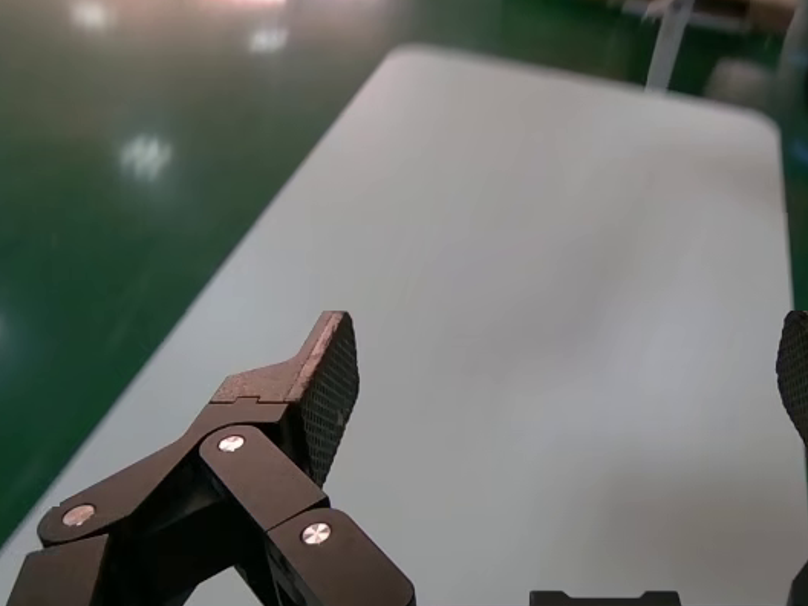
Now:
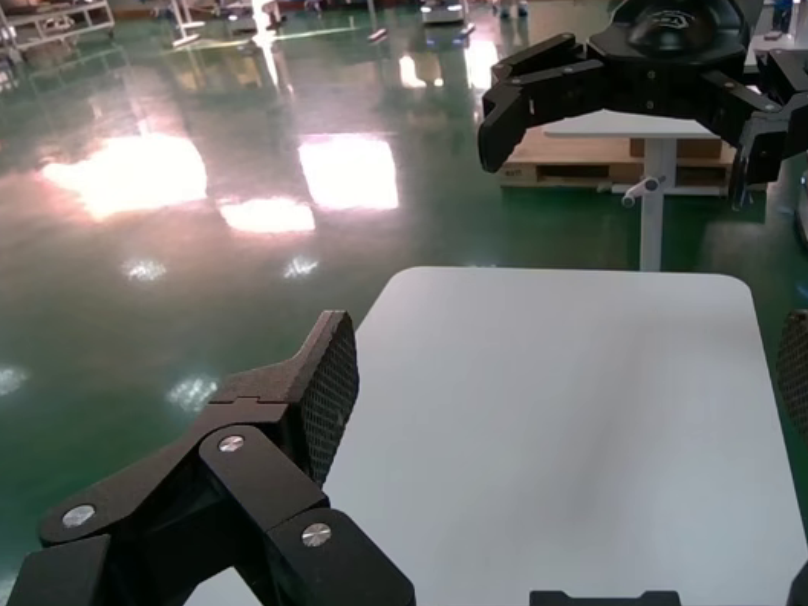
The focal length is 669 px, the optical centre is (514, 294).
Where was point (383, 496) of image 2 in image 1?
[367, 298]
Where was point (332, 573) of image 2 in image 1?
on the gripper
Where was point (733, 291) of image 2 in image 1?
[759, 132]
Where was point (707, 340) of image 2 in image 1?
[721, 184]
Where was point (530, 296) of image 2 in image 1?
[539, 106]
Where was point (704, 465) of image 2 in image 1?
[702, 313]
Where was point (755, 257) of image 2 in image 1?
[760, 107]
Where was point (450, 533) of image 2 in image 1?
[437, 345]
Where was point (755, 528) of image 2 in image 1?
[743, 381]
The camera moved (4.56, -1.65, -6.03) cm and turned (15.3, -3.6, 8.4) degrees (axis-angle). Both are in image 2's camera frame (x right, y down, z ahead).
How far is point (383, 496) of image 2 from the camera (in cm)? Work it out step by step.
In image 1: (367, 298)
Lens distortion: small
With the camera's turn undone = (367, 298) rotated by (-15.3, 3.6, -8.4) degrees = (421, 499)
Shift in x = 421 − 383 = 38 px
Pixels from centre = 421 − 514 = -93 px
Depth = (focal length × move right − pixels from centre × move ahead) ÷ shift = (669 × 4.56 − (-93) × (-6.03)) ÷ 38 = (3050.64 − 560.79) ÷ 38 = 2489.85 ÷ 38 = 65.5 cm
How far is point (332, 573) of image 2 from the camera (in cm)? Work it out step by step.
In image 1: it moves with the camera, so can't triangulate
Depth ≈ 8.1 cm
